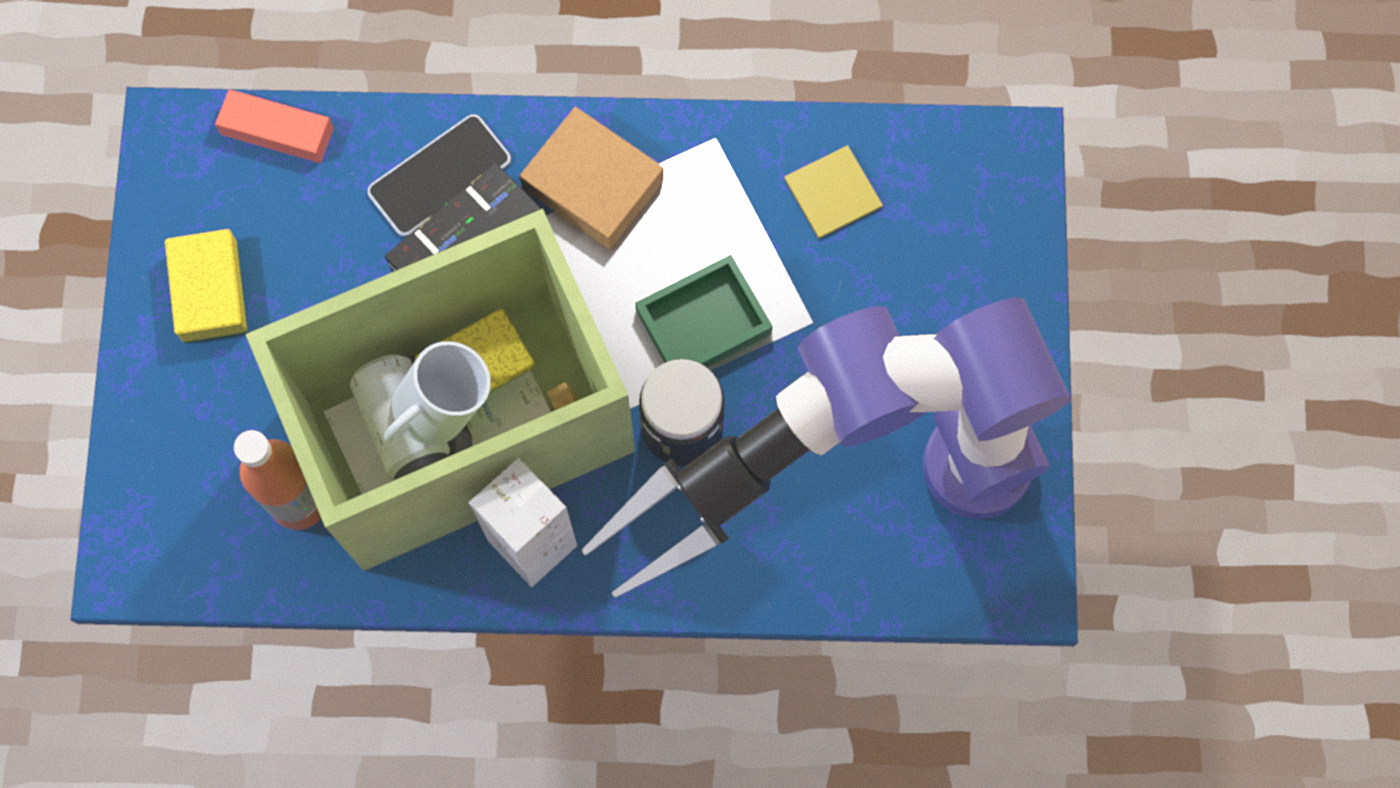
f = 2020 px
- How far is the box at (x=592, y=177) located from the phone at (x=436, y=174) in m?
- The distance is about 0.17 metres.
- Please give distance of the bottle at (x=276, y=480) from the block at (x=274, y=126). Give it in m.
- Best guess: 0.44 metres.
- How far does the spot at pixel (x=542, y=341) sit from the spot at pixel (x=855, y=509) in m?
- About 0.37 metres, straight-line.
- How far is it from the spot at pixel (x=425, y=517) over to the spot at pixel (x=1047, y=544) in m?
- They're about 0.63 metres apart.
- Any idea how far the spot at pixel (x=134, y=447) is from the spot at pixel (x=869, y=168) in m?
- Estimated: 0.82 metres.
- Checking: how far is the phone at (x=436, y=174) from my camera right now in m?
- Its depth is about 2.15 metres.
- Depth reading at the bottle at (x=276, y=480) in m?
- 1.90 metres, roughly.
